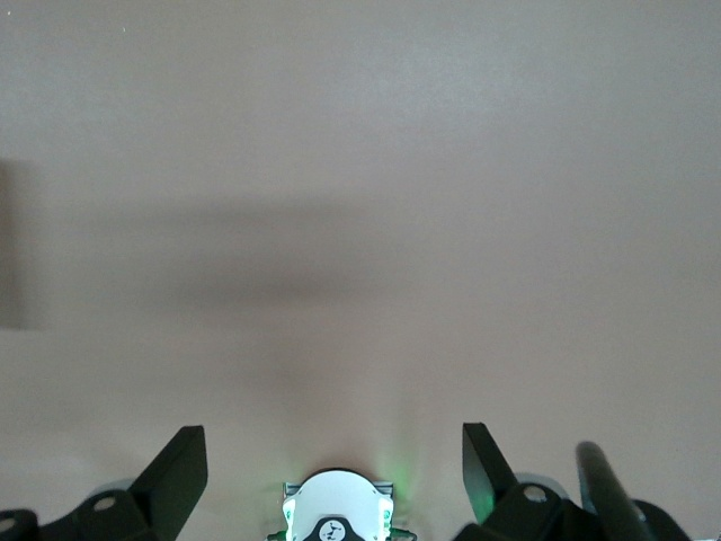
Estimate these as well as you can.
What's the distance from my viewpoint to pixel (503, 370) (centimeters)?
67.9 centimeters
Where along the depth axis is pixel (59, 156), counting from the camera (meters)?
0.588 meters
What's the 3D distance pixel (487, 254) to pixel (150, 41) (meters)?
0.525 meters
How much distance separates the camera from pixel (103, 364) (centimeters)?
68.3 centimeters
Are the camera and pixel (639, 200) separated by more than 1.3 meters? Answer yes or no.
No
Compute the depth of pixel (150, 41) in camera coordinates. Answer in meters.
0.545 meters
